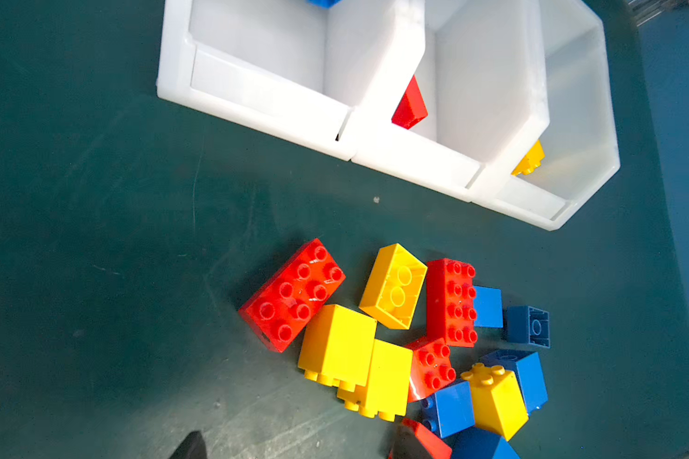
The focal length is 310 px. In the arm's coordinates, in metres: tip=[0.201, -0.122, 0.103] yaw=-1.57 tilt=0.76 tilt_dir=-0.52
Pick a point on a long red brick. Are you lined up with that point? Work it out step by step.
Long red brick: at (292, 293)
Where the gripper would land if lowered vertically: (223, 375)
Gap right in the picture ≈ 0.032 m
Gap up in the picture ≈ 0.043 m
Picture right, in the arm's axes = (cos(yaw), sin(yaw)) = (cos(-1.57), sin(-1.57)) = (0.001, -1.000)
Picture up, in the arm's axes = (-sin(yaw), cos(yaw)) = (1.000, 0.001)
Move = gap right × picture right + gap up × picture up = 0.032 × (0.001, -1.000) + 0.043 × (1.000, 0.001) = (0.043, -0.032) m
Goal = tip + move = (0.201, -0.122) + (0.043, -0.032) = (0.244, -0.154) m
Distance to move = √(0.043² + (-0.032)²) = 0.054 m
Lined up (within 0.02 m)? 0.054 ≥ 0.02, so no
